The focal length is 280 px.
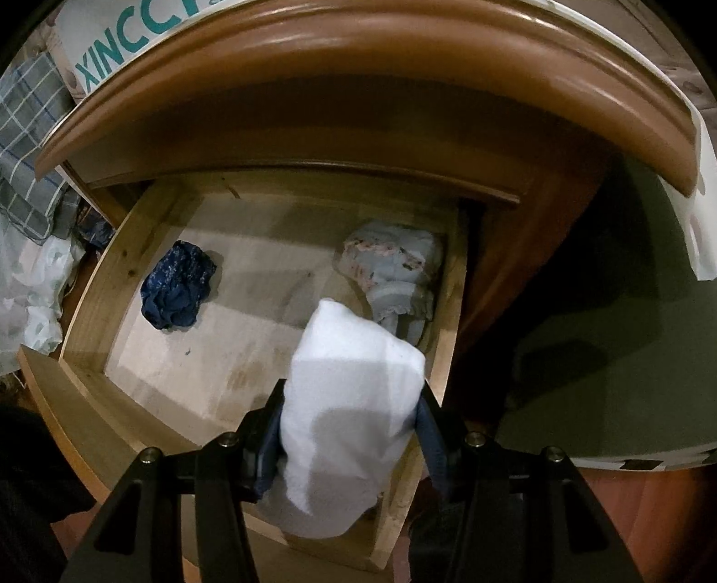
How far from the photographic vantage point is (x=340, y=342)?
9.9 centimetres

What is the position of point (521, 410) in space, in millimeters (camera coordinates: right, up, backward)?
(199, -139, -275)

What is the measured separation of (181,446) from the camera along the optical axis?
0.172 meters

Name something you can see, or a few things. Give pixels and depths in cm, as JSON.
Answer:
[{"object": "drawer", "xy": [128, 250], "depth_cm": 25.2}]

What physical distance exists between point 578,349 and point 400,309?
172 mm

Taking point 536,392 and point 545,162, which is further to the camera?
point 536,392

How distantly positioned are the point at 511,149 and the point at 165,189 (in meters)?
0.376

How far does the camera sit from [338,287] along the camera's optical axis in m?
0.250

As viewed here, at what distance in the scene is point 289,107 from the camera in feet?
0.309

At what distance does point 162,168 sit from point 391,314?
0.199 m

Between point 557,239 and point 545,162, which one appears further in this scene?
point 557,239

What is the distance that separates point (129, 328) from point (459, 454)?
0.351 meters

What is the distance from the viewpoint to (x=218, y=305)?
0.830ft

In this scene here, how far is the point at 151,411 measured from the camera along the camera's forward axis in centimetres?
20.5

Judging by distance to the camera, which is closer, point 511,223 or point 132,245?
point 511,223

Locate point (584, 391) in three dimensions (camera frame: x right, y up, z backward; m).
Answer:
(0.186, -0.077, -0.163)

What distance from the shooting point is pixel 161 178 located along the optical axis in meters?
0.273

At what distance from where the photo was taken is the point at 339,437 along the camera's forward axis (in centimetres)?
8.5
